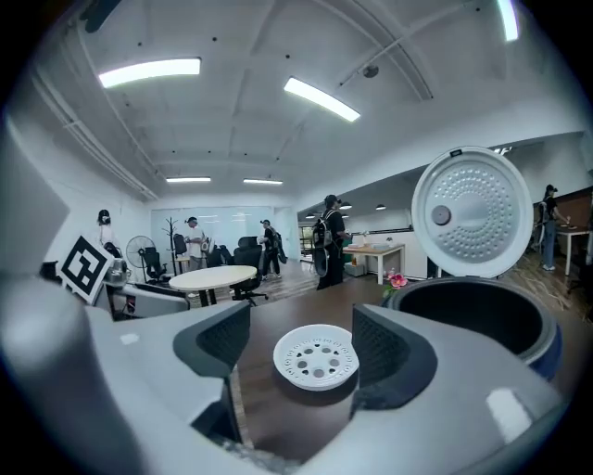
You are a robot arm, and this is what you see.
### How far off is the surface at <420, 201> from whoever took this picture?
Approx. 26.2 cm.

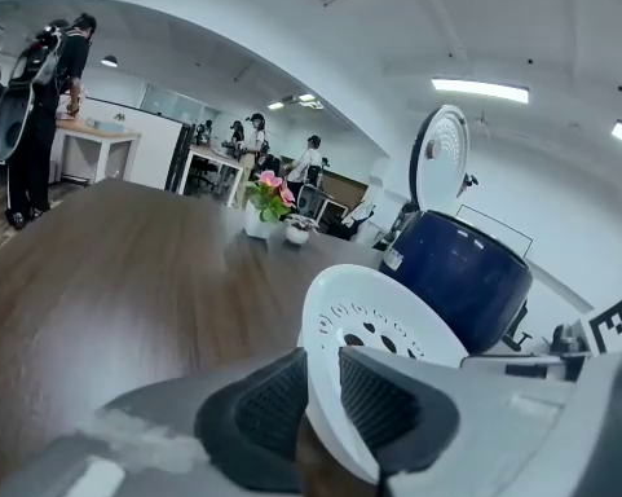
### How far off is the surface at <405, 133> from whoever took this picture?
Approx. 346.6 cm.

